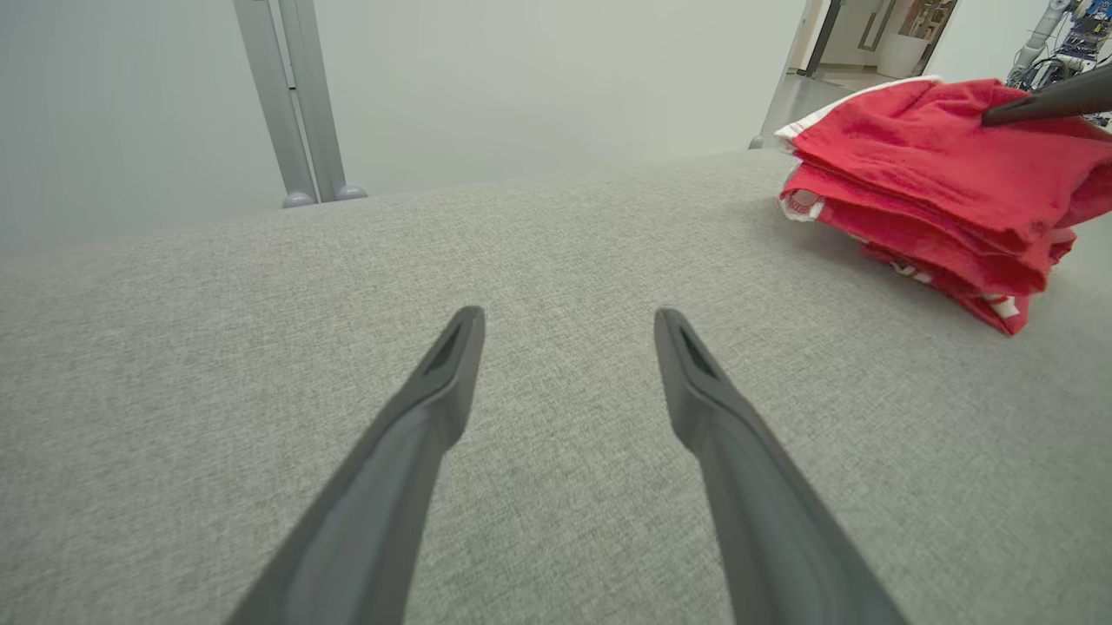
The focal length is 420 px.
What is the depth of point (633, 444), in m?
0.15
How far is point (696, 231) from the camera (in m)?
0.29
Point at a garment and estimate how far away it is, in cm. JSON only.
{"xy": [938, 181], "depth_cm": 23.9}
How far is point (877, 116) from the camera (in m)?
0.27
